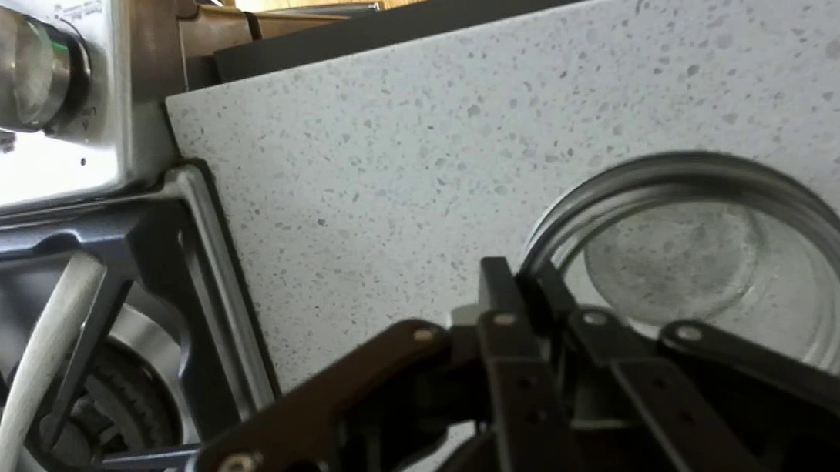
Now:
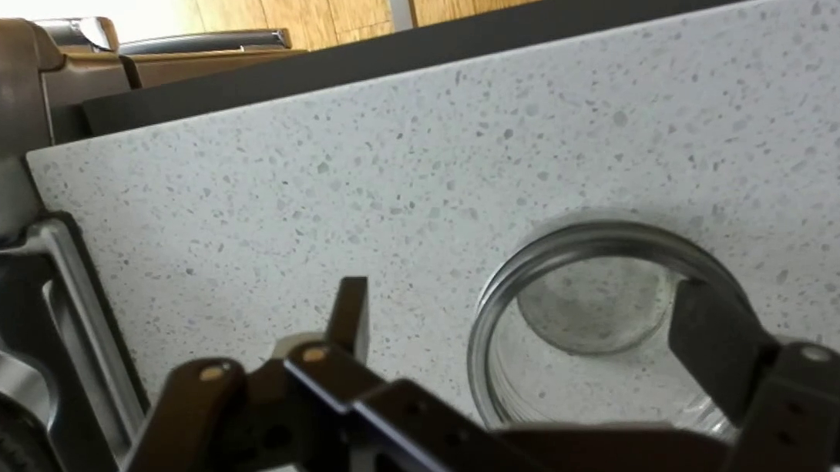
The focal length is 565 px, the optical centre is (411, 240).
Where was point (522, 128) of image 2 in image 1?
[710, 63]
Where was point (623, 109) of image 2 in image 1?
[839, 39]
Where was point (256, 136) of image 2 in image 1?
[403, 77]
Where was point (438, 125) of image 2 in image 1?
[610, 61]
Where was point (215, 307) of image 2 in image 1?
[345, 261]
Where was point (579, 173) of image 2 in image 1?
[774, 115]
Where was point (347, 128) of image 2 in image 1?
[504, 66]
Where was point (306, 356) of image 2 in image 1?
on the gripper
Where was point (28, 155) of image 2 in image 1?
[168, 100]
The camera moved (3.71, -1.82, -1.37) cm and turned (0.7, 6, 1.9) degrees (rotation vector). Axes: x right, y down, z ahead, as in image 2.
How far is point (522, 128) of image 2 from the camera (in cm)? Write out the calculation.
Match in image 1: (710, 63)
Lens distortion: small
With the camera's turn undone = (710, 63) rotated by (-0.7, -6, -1.9) degrees = (632, 70)
Disparity in x = 632 − 522 = 110 px
Pixels from centre = 632 − 411 = 221 px
Depth = (focal length × move right − pixels from centre × move ahead) / disparity = (565 × 3.71 − 221 × (-1.37)) / 110 = (2096.15 − (-302.77)) / 110 = 2398.92 / 110 = 21.8 cm
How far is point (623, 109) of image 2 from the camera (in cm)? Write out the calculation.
Match in image 1: (839, 39)
Lens distortion: small
With the camera's turn undone = (839, 39) rotated by (-0.7, -6, -1.9) degrees = (745, 48)
Disparity in x = 745 − 623 = 122 px
Pixels from centre = 745 − 411 = 334 px
Depth = (focal length × move right − pixels from centre × move ahead) / disparity = (565 × 3.71 − 334 × (-1.37)) / 122 = (2096.15 − (-457.58)) / 122 = 2553.73 / 122 = 20.9 cm
